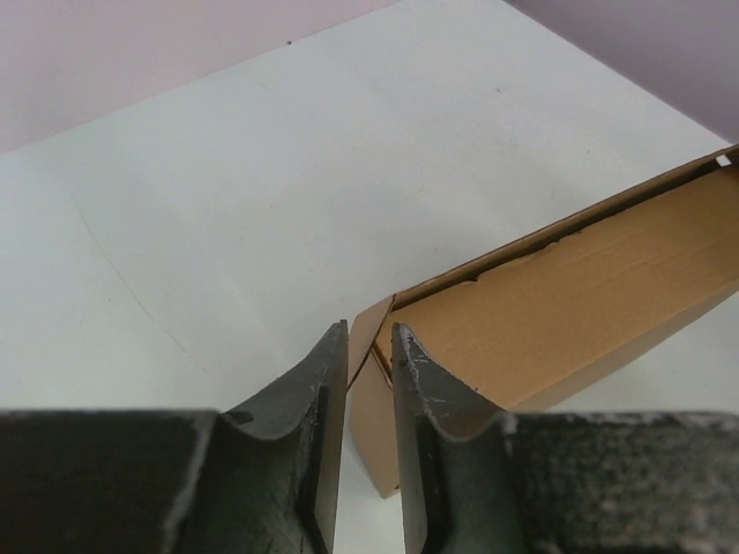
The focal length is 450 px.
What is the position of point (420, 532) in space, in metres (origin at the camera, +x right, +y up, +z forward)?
(0.009, -0.047, 0.083)

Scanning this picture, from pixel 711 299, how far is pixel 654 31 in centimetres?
56.5

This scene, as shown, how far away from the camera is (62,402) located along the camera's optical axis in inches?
14.06

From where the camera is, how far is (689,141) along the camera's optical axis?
21.93 inches

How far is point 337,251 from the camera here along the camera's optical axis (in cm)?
44.5

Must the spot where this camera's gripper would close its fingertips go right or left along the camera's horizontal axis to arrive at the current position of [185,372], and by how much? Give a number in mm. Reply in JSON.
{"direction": "left", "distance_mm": 155}

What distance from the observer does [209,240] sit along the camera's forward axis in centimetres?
44.2

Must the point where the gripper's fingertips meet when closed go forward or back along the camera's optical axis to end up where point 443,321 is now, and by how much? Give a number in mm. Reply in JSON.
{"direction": "forward", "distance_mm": 57}

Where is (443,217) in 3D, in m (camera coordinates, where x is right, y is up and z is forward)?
(0.074, 0.066, 0.473)

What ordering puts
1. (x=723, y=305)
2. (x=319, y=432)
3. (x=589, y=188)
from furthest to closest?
(x=589, y=188) → (x=723, y=305) → (x=319, y=432)

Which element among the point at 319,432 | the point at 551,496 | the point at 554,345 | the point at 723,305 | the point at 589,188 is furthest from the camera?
the point at 589,188

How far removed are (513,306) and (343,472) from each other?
205 millimetres

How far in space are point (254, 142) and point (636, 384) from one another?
458 mm

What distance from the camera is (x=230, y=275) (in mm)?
425

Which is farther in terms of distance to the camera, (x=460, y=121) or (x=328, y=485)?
(x=460, y=121)

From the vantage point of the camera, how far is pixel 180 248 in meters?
0.436

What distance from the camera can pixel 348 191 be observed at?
484 millimetres

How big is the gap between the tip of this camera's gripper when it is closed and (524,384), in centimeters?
8.6

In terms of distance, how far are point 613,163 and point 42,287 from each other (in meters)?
0.615

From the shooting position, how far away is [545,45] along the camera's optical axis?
64.2cm

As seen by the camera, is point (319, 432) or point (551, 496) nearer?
point (551, 496)

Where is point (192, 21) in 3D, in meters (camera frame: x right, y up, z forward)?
(-0.207, 0.297, 0.511)

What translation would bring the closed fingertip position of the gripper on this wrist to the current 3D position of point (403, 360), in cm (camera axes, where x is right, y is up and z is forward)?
(1.0, -0.3, -3.2)

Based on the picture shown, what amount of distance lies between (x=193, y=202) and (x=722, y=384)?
52.9 cm

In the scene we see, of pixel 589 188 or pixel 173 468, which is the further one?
pixel 589 188

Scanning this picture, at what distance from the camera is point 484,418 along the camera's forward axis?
2.91 inches

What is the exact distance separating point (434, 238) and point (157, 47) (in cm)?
38.2
